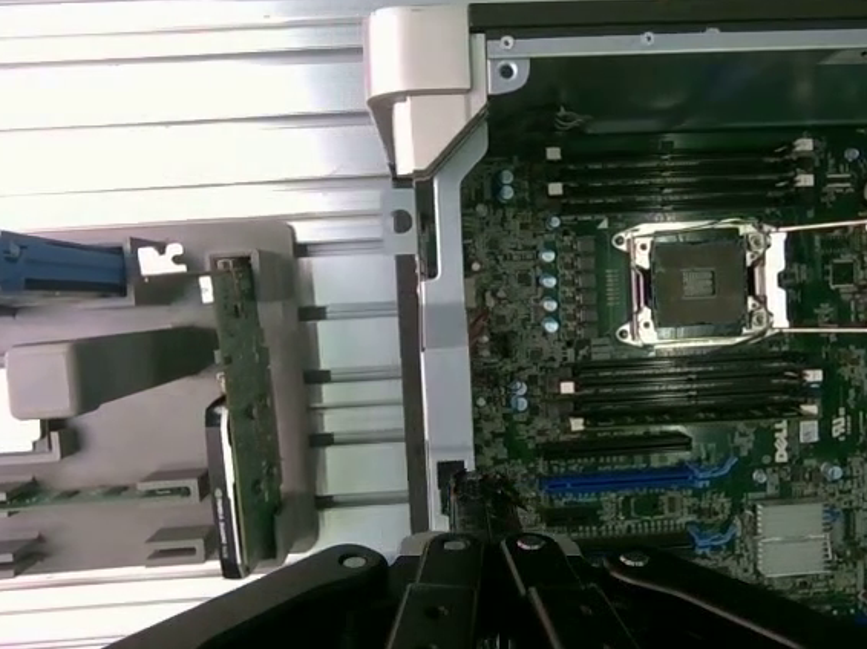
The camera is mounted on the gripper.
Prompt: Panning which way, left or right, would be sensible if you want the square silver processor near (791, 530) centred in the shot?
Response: right

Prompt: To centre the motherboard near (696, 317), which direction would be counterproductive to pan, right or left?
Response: left

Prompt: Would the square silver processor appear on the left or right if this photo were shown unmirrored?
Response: right

